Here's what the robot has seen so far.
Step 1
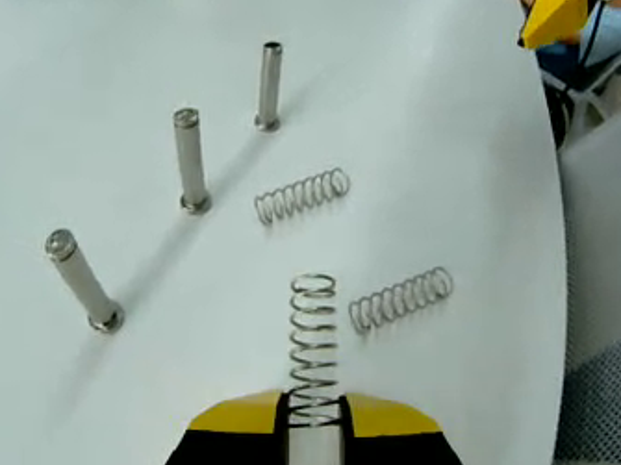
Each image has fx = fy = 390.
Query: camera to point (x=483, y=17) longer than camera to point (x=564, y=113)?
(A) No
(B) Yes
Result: A
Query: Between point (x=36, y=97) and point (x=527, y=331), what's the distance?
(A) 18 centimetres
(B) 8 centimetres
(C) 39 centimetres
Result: C
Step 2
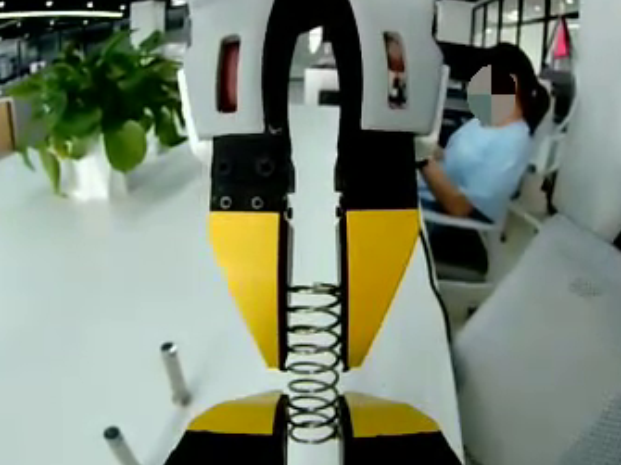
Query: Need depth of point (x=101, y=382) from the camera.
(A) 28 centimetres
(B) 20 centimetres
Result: A
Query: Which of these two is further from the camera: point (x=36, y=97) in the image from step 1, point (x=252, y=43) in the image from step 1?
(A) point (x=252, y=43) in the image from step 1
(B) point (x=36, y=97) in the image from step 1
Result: A
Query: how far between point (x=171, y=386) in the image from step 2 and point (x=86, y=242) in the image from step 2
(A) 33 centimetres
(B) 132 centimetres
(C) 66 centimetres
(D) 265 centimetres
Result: A
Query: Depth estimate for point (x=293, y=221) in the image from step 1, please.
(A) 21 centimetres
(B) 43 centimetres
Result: A
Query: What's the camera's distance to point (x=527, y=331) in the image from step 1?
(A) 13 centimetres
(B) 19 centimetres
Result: B
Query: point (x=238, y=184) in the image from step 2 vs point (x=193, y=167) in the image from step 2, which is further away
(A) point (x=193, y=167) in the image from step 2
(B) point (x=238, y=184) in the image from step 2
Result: A
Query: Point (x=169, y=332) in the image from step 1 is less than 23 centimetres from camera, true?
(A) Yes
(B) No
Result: A
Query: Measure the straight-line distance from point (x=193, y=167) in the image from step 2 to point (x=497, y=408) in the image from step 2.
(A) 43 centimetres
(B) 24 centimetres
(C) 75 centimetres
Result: C
